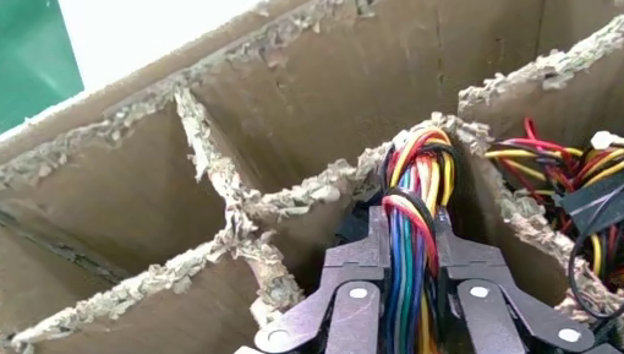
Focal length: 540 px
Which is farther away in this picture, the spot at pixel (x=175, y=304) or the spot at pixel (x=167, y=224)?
the spot at pixel (x=167, y=224)
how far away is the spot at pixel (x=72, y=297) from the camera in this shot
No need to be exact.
262 mm
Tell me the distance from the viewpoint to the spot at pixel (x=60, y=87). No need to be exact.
1660 mm
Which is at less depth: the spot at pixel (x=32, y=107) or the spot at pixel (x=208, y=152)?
the spot at pixel (x=208, y=152)
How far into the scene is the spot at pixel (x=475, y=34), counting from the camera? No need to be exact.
253 mm
